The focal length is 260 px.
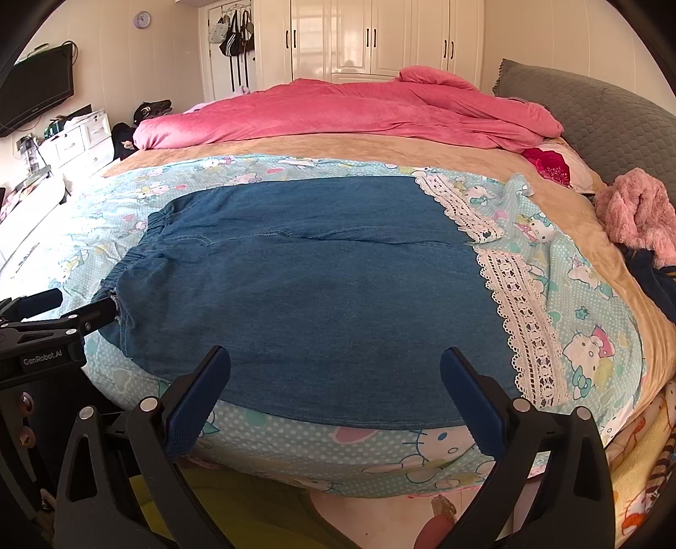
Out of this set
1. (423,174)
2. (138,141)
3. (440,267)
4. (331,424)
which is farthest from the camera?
(138,141)

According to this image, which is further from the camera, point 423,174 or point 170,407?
point 423,174

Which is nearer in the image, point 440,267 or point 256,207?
point 440,267

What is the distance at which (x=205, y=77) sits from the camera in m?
2.351

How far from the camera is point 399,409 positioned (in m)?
0.166

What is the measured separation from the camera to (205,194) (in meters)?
0.382

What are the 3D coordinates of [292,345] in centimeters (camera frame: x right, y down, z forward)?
(-3.3, 5.1, 19.4)

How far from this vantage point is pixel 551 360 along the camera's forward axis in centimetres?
16.4

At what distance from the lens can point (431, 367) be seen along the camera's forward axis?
0.599ft

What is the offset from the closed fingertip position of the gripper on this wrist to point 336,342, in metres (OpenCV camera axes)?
(0.000, 0.012, 0.064)

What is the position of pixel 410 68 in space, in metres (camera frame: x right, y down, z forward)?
(0.330, -0.927, 0.830)

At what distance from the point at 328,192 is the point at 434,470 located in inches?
15.37

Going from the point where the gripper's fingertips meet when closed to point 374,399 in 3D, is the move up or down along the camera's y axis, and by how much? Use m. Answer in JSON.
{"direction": "down", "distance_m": 0.050}

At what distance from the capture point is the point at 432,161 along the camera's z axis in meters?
0.568

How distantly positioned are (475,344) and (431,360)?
0.044m

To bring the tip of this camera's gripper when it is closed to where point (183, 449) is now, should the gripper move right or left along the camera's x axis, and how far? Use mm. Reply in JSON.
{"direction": "left", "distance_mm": 49}

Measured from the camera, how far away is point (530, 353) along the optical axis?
0.175m

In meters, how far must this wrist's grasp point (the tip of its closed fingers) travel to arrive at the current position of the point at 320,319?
0.080

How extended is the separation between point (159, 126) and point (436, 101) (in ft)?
3.670

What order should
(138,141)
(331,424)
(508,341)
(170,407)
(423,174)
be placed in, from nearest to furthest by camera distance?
1. (170,407)
2. (331,424)
3. (508,341)
4. (423,174)
5. (138,141)

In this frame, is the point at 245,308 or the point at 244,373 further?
the point at 245,308

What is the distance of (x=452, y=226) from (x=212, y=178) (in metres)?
0.479

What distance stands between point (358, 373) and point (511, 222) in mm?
360

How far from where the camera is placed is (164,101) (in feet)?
5.352

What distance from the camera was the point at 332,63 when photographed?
6.363 feet

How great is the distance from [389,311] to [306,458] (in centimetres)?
14.1

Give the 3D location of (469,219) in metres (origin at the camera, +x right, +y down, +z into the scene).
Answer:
(0.206, -0.091, 0.355)
